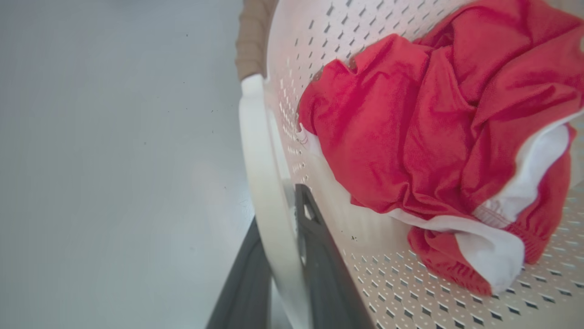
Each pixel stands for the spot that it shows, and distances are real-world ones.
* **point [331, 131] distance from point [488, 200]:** 0.14 meters.
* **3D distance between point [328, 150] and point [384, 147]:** 0.05 meters.
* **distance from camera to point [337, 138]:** 0.20 meters.
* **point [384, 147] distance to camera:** 0.20 meters.
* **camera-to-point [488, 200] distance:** 0.17 meters.
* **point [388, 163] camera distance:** 0.20 meters.
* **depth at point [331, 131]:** 0.20 meters.
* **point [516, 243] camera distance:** 0.15 meters.
